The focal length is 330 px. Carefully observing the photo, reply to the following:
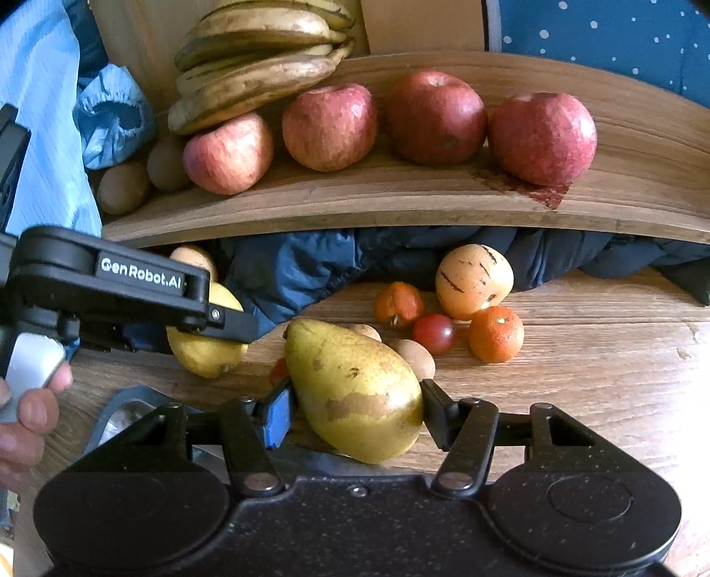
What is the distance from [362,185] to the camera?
0.646 ft

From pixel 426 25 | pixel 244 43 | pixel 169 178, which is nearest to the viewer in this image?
pixel 244 43

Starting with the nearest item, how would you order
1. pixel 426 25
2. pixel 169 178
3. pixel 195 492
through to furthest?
1. pixel 195 492
2. pixel 426 25
3. pixel 169 178

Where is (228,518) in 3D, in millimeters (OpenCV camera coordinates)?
(-22, 35, 44)

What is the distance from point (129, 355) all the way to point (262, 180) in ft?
0.597

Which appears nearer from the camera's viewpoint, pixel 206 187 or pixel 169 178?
pixel 206 187

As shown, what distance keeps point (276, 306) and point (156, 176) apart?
0.532ft

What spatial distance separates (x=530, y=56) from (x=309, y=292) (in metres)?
0.242

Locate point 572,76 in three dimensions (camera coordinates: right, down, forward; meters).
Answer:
(0.160, -0.173, 0.165)

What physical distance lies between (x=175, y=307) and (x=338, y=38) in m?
0.211

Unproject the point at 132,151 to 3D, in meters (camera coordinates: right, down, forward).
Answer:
(-0.207, -0.141, 0.225)

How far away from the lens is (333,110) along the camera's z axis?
0.172 m

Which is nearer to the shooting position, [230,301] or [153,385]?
[230,301]

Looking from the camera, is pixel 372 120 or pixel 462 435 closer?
pixel 462 435

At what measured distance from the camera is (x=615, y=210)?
15.2cm

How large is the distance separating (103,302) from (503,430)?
5.91 inches

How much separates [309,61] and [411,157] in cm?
9.0

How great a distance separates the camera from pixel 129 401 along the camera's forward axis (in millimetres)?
181

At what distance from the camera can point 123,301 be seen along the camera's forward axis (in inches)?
4.17

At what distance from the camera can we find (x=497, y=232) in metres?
0.187

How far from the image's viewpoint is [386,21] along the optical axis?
0.174m

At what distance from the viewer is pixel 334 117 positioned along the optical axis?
173mm

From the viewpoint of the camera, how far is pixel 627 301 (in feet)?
0.601
